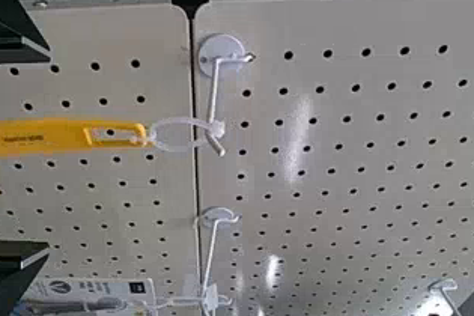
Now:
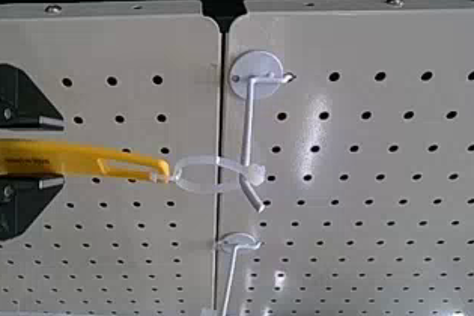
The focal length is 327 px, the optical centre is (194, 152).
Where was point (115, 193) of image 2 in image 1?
[102, 173]
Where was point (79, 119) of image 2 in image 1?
[66, 103]
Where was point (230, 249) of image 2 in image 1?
[211, 223]
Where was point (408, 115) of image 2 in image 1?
[355, 87]
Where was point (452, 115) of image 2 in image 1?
[392, 86]
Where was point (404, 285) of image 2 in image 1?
[372, 252]
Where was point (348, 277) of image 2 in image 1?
[321, 248]
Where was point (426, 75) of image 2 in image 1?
[366, 52]
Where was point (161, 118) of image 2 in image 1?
[140, 99]
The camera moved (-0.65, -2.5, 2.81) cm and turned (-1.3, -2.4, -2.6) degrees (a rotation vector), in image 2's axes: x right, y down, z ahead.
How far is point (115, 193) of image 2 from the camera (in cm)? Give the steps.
In image 1: (102, 173)
Lens distortion: small
With the camera's turn undone = (102, 173) rotated by (1.3, 2.4, 2.6) degrees = (116, 162)
Disparity in y = 162 - 193 = -31 px
Pixels from centre = 162 - 152 = 10 px
Depth = (focal length * move down - pixels from centre * move ahead) / disparity = (327 * (-2.5) - 10 * 2.81) / (-31) = (-817.5 - 28.1) / (-31) = -845.6 / (-31) = 27.3 cm
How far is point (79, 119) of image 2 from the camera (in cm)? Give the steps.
In image 1: (66, 103)
Lens distortion: small
With the camera's turn undone = (66, 103) rotated by (1.3, 2.4, 2.6) degrees = (84, 91)
Disparity in y = 91 - 119 = -28 px
Pixels from centre = 91 - 152 = -61 px
Depth = (focal length * move down - pixels from centre * move ahead) / disparity = (327 * (-2.5) - (-61) * 2.81) / (-28) = (-817.5 - (-171.41)) / (-28) = -646.09 / (-28) = 23.1 cm
